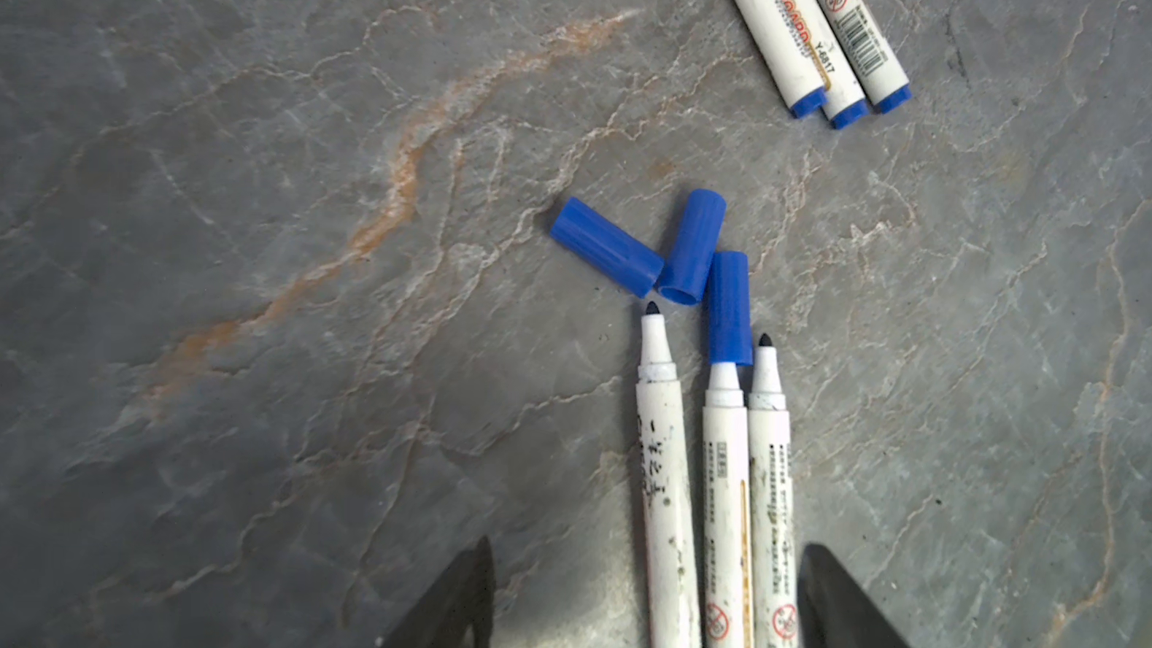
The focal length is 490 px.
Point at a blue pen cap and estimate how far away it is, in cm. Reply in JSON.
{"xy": [583, 228], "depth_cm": 14.4}
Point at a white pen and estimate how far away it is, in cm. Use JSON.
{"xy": [675, 630], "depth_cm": 13.4}
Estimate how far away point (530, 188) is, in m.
0.152
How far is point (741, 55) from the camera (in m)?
0.187
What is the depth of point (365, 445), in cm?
12.8
